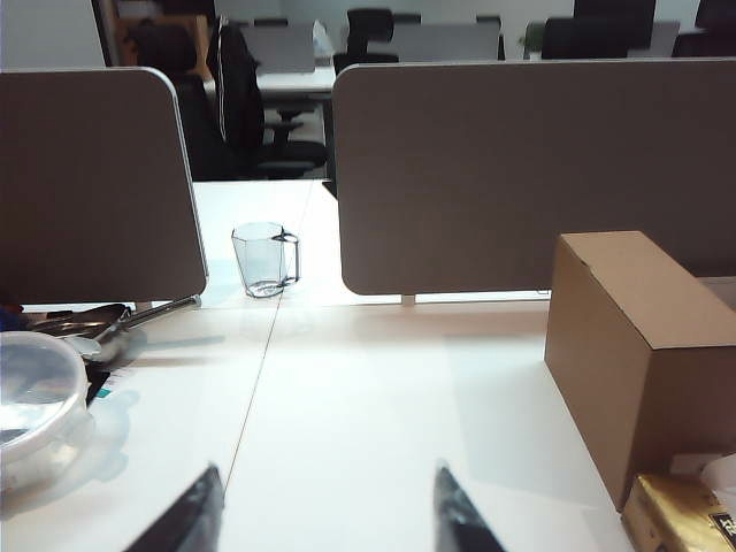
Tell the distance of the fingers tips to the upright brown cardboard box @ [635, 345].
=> 38.6 centimetres
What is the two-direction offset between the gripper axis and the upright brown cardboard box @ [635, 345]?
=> 21.1 centimetres to the right, 17.0 centimetres down
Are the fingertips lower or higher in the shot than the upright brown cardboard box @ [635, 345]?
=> lower
